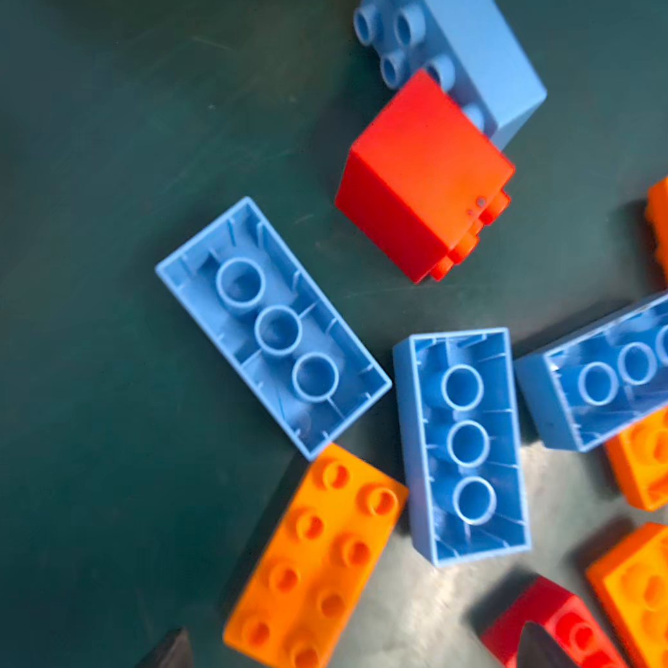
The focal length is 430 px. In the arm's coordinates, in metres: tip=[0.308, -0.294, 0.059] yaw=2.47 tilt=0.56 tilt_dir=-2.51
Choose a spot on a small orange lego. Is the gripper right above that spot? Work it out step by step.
Small orange lego: at (311, 575)
Where the gripper would land: (333, 567)
Offset right in the image ≈ -0.007 m
Offset up in the image ≈ -0.003 m
Image right, in the arm's axes = (cos(yaw), sin(yaw)) = (cos(2.47), sin(2.47)) = (-0.783, 0.622)
Image up, in the arm's axes = (-sin(yaw), cos(yaw)) = (-0.622, -0.783)
Move = offset right × image right + offset up × image up = -0.007 × (-0.783, 0.622) + (-0.003) × (-0.622, -0.783) = (0.007, -0.002) m
Goal = tip + move = (0.308, -0.294) + (0.007, -0.002) = (0.315, -0.296) m
Distance to move = √(0.007² + (-0.002)²) = 0.007 m
Lined up (within 0.02 m)? 0.007 < 0.02, so yes
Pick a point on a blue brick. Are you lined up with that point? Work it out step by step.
Blue brick: at (454, 369)
Where the gripper would land: (333, 567)
Offset right in the image ≈ 0.035 m
Offset up in the image ≈ 0.055 m
Image right, in the arm's axes = (cos(yaw), sin(yaw)) = (cos(2.47), sin(2.47)) = (-0.783, 0.622)
Image up, in the arm's axes = (-sin(yaw), cos(yaw)) = (-0.622, -0.783)
Move = offset right × image right + offset up × image up = 0.035 × (-0.783, 0.622) + 0.055 × (-0.622, -0.783) = (-0.062, -0.021) m
Goal = tip + move = (0.308, -0.294) + (-0.062, -0.021) = (0.246, -0.315) m
Distance to move = √((-0.062)² + (-0.021)²) = 0.065 m
Lined up (within 0.02 m)? 0.065 ≥ 0.02, so no
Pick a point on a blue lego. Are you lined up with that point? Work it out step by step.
Blue lego: at (233, 276)
Where the gripper would land: (333, 567)
Offset right in the image ≈ -0.030 m
Offset up in the image ≈ 0.080 m
Image right, in the arm's axes = (cos(yaw), sin(yaw)) = (cos(2.47), sin(2.47)) = (-0.783, 0.622)
Image up, in the arm's axes = (-sin(yaw), cos(yaw)) = (-0.622, -0.783)
Move = offset right × image right + offset up × image up = -0.030 × (-0.783, 0.622) + 0.080 × (-0.622, -0.783) = (-0.026, -0.081) m
Goal = tip + move = (0.308, -0.294) + (-0.026, -0.081) = (0.282, -0.375) m
Distance to move = √((-0.026)² + (-0.081)²) = 0.085 m
Lined up (within 0.02 m)? 0.085 ≥ 0.02, so no
